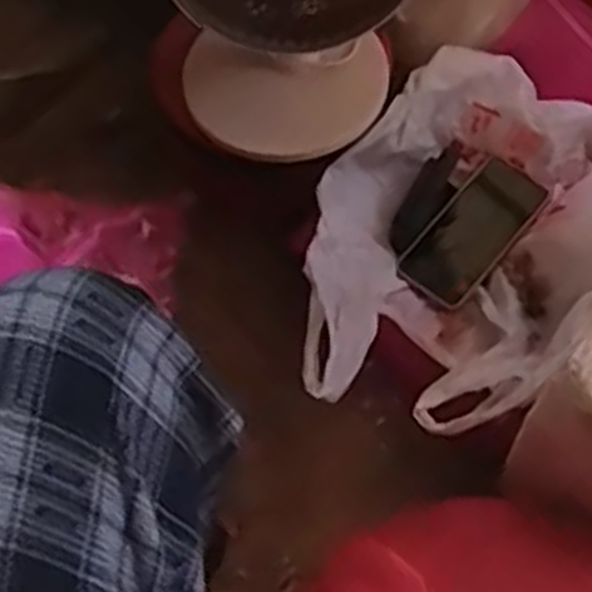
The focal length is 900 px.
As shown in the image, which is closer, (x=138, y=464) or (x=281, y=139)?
(x=138, y=464)

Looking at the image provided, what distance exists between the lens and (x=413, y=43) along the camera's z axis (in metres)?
0.984

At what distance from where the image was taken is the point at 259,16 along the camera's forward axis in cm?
75.9

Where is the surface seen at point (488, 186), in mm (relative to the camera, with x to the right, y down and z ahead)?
(285, -163, 1308)

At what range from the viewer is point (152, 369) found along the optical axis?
0.530 m

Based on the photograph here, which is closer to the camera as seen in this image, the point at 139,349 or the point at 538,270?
the point at 139,349

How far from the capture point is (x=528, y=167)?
3.078 feet

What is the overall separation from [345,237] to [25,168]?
42.8cm

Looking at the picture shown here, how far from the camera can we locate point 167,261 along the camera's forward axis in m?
0.965

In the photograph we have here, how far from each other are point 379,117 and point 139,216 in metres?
0.273

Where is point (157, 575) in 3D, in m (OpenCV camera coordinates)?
(-0.070, 0.142, 0.483)

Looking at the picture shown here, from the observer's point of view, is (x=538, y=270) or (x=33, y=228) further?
(x=538, y=270)

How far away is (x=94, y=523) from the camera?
0.472 m

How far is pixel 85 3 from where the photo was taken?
135.5cm

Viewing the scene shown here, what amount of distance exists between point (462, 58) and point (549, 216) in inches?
7.76

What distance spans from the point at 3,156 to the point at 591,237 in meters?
0.715

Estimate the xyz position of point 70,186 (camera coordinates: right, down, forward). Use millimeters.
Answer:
(-253, -126, 1040)

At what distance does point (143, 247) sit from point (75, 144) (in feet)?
0.701

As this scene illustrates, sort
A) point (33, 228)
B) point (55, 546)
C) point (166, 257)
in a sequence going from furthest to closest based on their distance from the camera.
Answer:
point (166, 257)
point (33, 228)
point (55, 546)

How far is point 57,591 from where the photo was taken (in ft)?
1.481

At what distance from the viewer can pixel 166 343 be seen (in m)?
0.545

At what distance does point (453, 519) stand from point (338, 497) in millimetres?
228

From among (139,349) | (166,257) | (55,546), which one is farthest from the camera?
(166,257)
